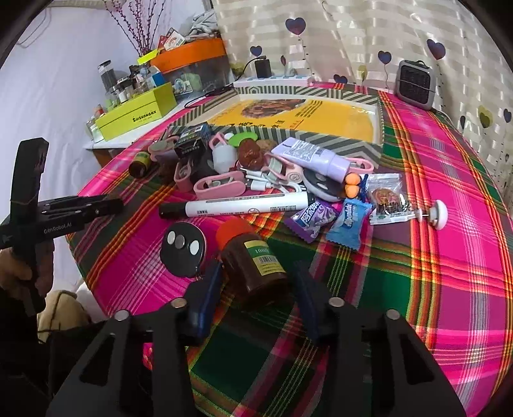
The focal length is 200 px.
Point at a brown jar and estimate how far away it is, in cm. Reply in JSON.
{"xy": [259, 280], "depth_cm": 9.6}
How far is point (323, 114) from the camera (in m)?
0.288
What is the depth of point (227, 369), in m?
0.088
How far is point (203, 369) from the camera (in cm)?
8.9
